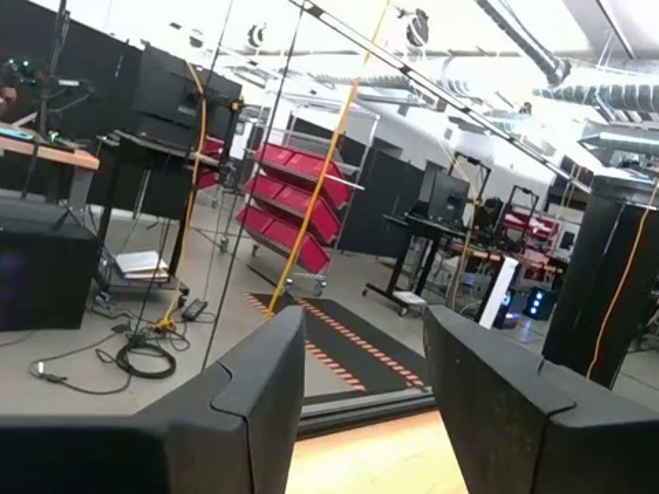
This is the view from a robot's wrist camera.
closer: the spot at pixel (477, 114) or the spot at pixel (224, 327): The spot at pixel (224, 327)
closer: the spot at pixel (146, 177) or the spot at pixel (472, 357): The spot at pixel (472, 357)
closer: the spot at pixel (173, 194) or the spot at pixel (202, 340): The spot at pixel (202, 340)
the spot at pixel (251, 275) camera range: 4.5 metres
line length the spot at pixel (173, 194) to the spot at pixel (202, 340): 1.2 metres
